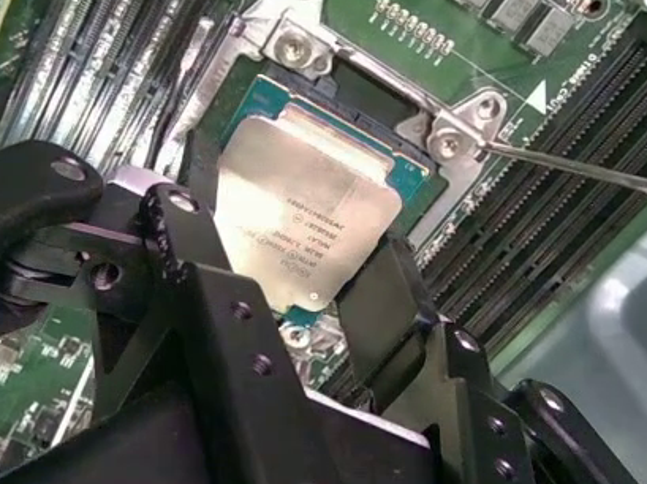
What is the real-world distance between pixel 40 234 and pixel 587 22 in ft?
0.446

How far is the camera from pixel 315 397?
0.089 m

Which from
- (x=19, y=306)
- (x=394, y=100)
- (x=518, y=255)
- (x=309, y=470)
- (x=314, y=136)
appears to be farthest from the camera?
(x=518, y=255)

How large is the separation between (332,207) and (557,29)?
6.7 centimetres

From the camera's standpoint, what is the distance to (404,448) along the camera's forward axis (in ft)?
0.296

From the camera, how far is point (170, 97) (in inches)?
6.10

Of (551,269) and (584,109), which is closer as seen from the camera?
(584,109)

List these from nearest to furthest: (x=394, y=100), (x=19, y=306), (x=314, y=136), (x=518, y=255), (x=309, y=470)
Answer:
(x=309, y=470) → (x=19, y=306) → (x=314, y=136) → (x=394, y=100) → (x=518, y=255)

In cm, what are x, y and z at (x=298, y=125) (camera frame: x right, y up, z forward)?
(-0.6, 2.5, 13.7)

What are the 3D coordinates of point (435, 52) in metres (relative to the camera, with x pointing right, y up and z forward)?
(0.027, 0.046, 0.158)

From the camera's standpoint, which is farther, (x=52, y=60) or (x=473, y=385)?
(x=52, y=60)

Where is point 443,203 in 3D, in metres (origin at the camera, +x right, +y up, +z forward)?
(0.032, 0.011, 0.176)

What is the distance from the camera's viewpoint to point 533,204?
17.9 cm

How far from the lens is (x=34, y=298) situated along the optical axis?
9.5 cm

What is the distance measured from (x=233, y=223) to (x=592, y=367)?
0.112 meters

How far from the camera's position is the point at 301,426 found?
0.235 feet

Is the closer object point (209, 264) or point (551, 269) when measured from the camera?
point (209, 264)

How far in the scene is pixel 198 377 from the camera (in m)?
0.076

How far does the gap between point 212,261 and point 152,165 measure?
74 mm

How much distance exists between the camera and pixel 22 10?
12.2 centimetres

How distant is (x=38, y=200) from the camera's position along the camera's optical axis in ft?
0.294
